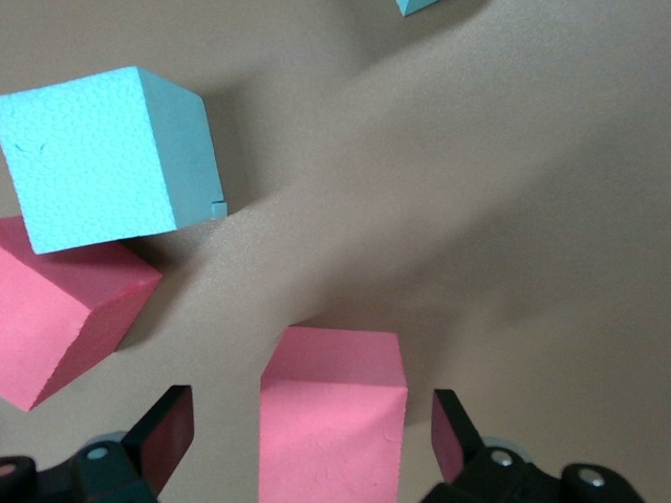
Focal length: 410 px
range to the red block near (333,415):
6 inches
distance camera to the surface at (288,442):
7 inches
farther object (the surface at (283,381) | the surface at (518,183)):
the surface at (518,183)
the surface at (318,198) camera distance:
8 inches
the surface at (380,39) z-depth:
8 inches
